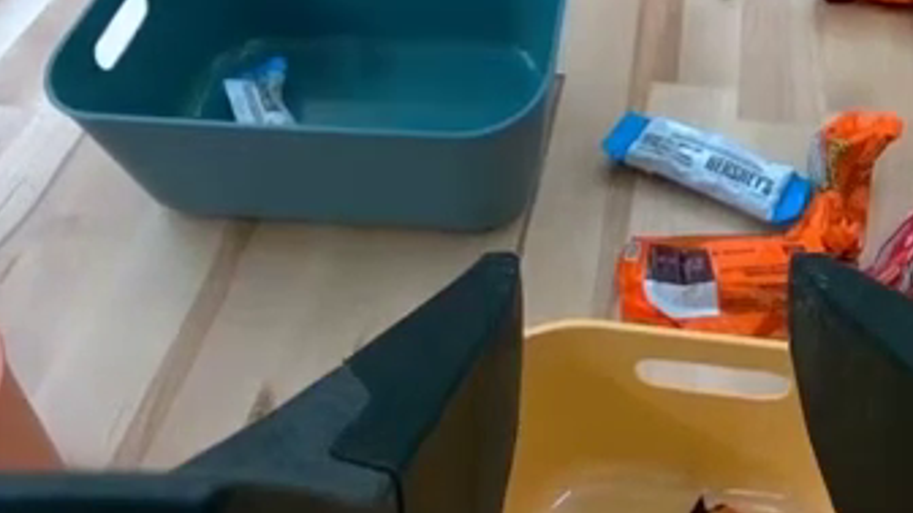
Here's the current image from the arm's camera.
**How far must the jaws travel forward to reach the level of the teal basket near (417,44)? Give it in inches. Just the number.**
13.7

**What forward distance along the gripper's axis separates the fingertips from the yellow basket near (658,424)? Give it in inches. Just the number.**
5.6

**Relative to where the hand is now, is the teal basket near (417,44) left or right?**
left

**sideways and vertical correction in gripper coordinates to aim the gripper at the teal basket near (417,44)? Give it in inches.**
left: 3.7 and down: 2.2

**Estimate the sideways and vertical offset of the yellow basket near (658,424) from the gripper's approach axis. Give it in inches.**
right: 0.6 and down: 5.2

